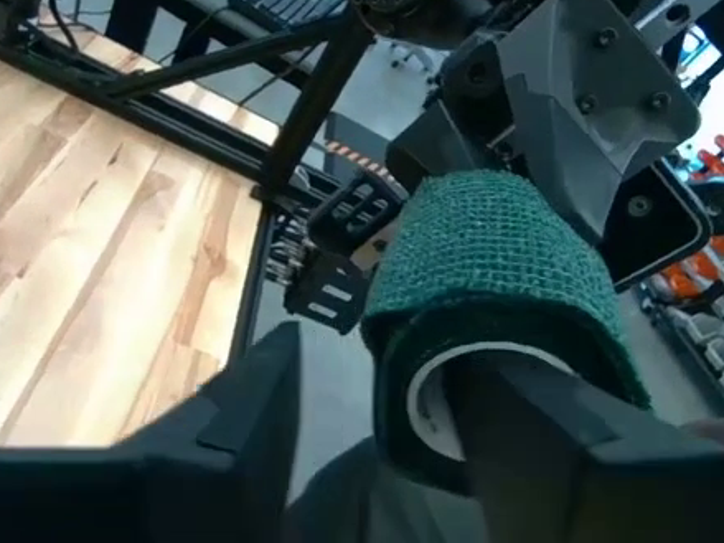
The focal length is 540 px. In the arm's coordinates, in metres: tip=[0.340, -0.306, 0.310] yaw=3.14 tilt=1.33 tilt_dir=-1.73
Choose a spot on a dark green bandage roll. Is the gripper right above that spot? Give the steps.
Dark green bandage roll: at (497, 281)
Where the gripper would land: below the picture
Gap right in the picture ≈ 0.004 m
Gap up in the picture ≈ -0.008 m, after correcting for the viewing angle (in raw pixels, the point is above the landing spot)
Picture right, in the arm's axes = (cos(yaw), sin(yaw)) = (cos(3.14), sin(3.14)) = (-1.000, 0.002)
Picture up, in the arm's axes = (-sin(yaw), cos(yaw)) = (-0.002, -1.000)
Move = gap right × picture right + gap up × picture up = 0.004 × (-1.000, 0.002) + (-0.008) × (-0.002, -1.000) = (-0.004, 0.008) m
New position = tip + move = (0.340, -0.306) + (-0.004, 0.008) = (0.336, -0.298) m
Distance to move = √((-0.004)² + 0.008²) = 0.009 m
Lined up (within 0.02 m)? 0.009 < 0.02, so yes
